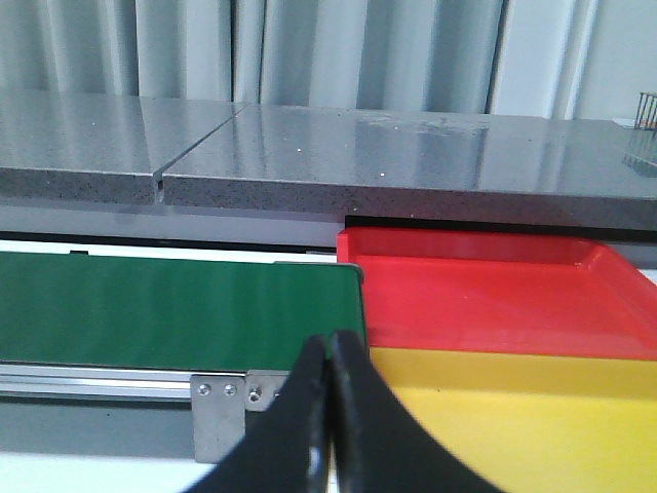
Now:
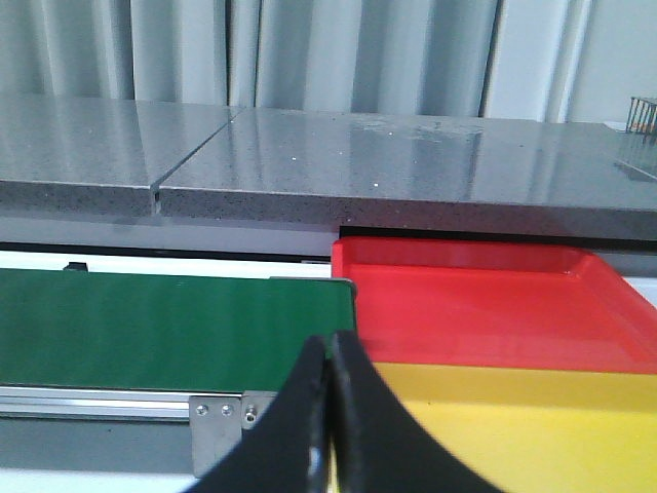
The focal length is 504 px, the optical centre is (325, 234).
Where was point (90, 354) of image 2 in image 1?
[90, 334]
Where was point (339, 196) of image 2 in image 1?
[344, 185]
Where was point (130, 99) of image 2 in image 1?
[134, 95]
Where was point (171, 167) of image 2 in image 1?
[175, 157]
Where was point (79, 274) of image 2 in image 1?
[78, 257]
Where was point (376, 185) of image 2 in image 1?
[382, 175]
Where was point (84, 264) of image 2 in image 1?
[86, 252]
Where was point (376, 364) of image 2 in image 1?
[383, 349]
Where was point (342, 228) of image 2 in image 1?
[348, 218]
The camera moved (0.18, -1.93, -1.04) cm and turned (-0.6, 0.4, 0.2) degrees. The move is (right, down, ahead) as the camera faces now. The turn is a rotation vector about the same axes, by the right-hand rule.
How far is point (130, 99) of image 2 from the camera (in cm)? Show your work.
Same point in image 1: (134, 95)
Lens distortion: small
Corrected for the turn = (134, 95) rotated by (0.6, -0.4, -0.2) degrees = (129, 90)
Disparity in y = 90 - 99 = -9 px, too small to triangulate
Depth ≈ 122.7 cm
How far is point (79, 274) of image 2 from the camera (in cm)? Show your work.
Same point in image 1: (78, 257)
Lens distortion: small
Corrected for the turn = (78, 257) rotated by (0.6, -0.4, -0.2) degrees = (74, 253)
Disparity in y = 253 - 274 = -21 px
Pixels from centre = 253 - 234 = 19 px
Depth = (focal length × move down - pixels from centre × move ahead) / disparity = (504 × (-1.93) - 19 × (-1.04)) / (-21) = (-972.72 - (-19.76)) / (-21) = -952.96 / (-21) = 45.4 cm
